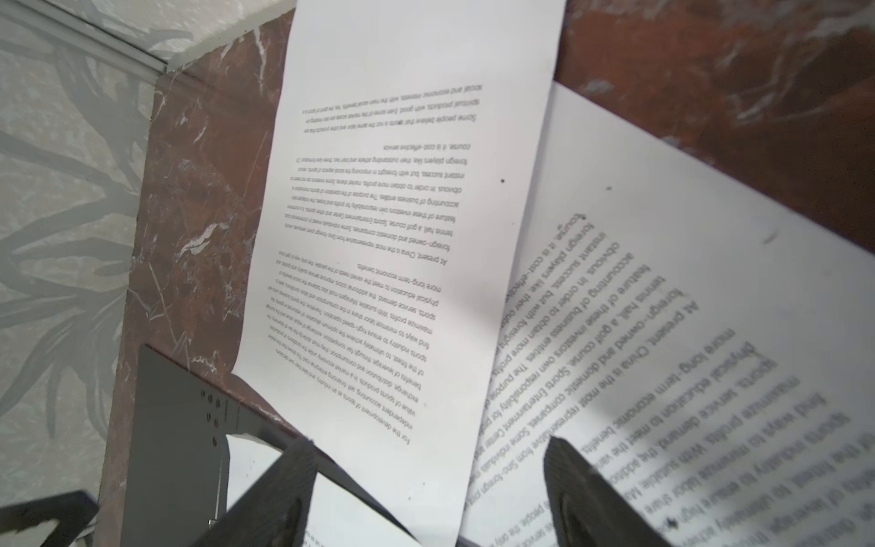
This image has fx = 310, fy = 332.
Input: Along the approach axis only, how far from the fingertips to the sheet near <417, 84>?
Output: 127 mm.
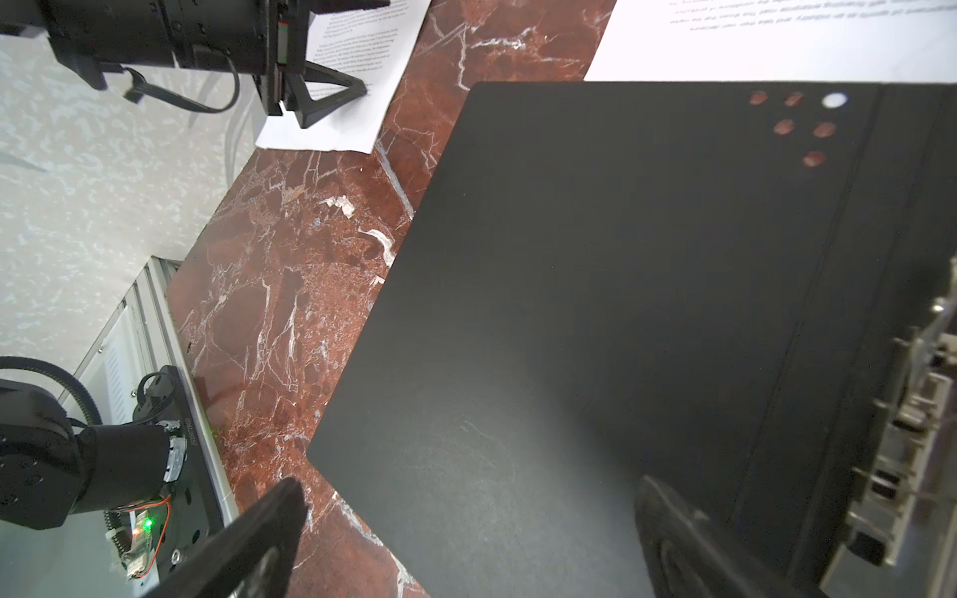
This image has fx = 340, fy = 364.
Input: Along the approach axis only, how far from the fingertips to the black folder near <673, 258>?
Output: 103 mm.
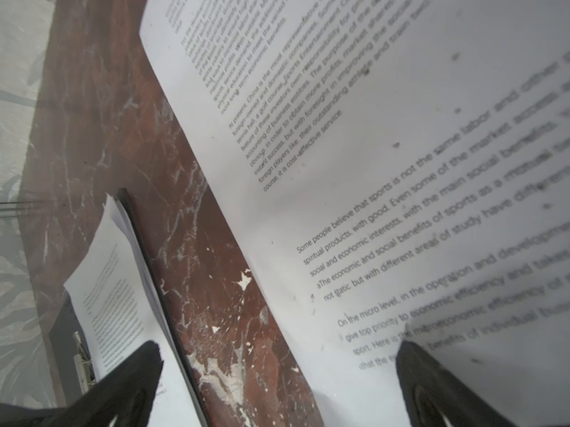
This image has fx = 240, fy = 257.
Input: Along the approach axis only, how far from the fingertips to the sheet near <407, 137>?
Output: 34 mm.
